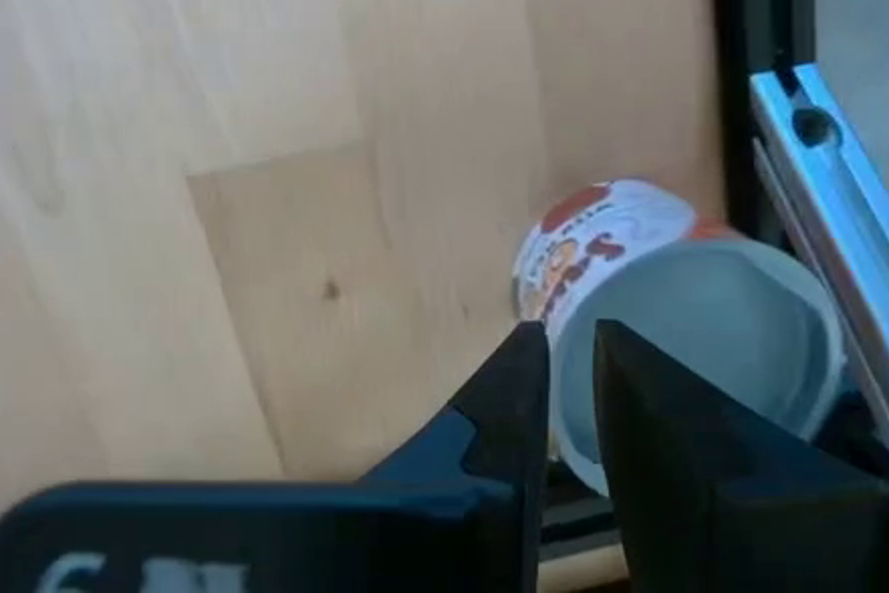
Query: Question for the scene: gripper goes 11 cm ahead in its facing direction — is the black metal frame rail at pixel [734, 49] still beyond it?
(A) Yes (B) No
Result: B
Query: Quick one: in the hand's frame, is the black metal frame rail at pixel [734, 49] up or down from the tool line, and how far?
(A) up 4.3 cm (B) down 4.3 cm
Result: A
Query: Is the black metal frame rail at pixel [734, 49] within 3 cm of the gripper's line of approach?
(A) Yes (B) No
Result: B
